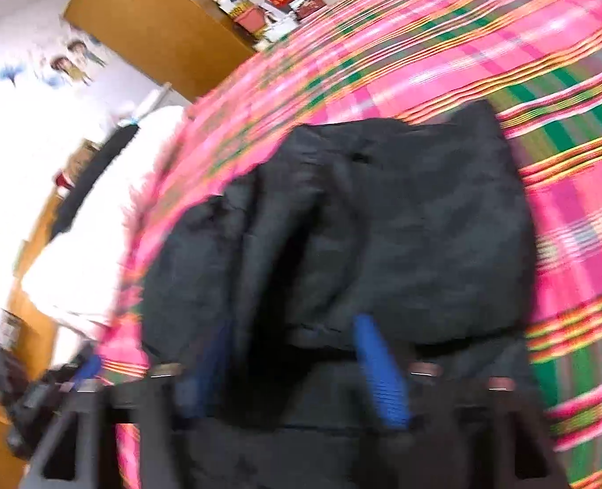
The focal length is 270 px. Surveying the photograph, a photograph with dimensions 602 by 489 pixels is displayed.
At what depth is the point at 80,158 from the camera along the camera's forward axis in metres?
0.998

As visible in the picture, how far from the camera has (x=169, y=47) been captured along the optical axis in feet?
5.196

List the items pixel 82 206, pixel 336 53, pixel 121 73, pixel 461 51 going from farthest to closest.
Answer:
pixel 121 73 → pixel 82 206 → pixel 336 53 → pixel 461 51

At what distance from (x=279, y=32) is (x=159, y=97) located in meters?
1.123

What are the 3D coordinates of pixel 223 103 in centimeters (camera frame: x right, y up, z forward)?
(-26.1, 48.0, 81.2)

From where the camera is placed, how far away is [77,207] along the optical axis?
2.260 ft

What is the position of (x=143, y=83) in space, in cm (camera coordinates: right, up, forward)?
(-132.6, 138.5, 173.7)

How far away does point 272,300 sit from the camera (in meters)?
0.186

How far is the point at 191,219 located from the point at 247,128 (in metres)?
0.343

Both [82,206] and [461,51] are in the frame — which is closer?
[461,51]

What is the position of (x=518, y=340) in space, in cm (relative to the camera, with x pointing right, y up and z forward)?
(13.7, -5.9, 12.3)

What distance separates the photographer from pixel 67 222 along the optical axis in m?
0.675

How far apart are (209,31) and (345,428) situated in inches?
93.18

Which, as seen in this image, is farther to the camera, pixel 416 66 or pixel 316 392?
pixel 416 66

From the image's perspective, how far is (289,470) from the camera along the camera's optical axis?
0.545 feet

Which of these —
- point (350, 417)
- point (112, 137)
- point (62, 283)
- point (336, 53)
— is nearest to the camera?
point (350, 417)

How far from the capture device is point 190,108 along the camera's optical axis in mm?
1159

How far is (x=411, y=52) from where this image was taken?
0.336m

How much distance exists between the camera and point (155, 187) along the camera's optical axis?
0.859m

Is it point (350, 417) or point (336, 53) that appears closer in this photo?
point (350, 417)

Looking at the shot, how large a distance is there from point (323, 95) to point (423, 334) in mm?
429

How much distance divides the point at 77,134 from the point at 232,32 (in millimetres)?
1358

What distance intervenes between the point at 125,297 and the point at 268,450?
66.4 cm
